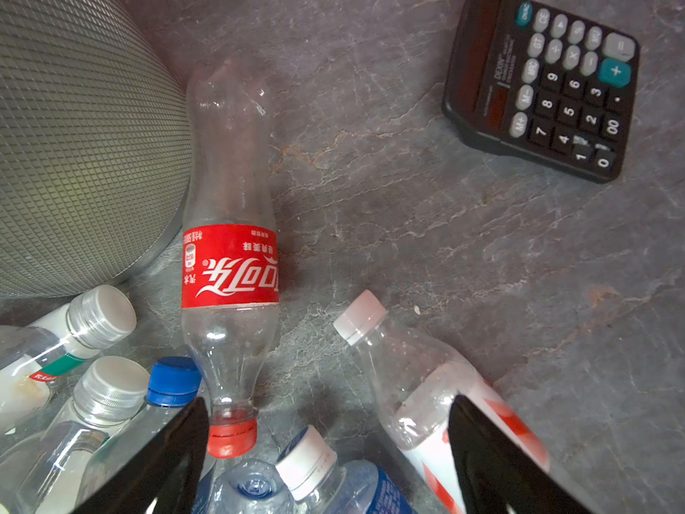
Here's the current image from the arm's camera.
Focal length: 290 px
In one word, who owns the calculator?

Unknown

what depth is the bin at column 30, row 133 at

0.11 m

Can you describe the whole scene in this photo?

Several plastic bottles with white, blue and red caps lie on a grey stone-like surface, mostly toward the bottom and left. A metal mesh container is at the top left and a black calculator is at the top right. Two dark gripper fingers reach in from the bottom edge.

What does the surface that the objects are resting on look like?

It is a grey, stone-like surface with faint vein-like markings.

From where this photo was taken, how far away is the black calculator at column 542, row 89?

0.22 m

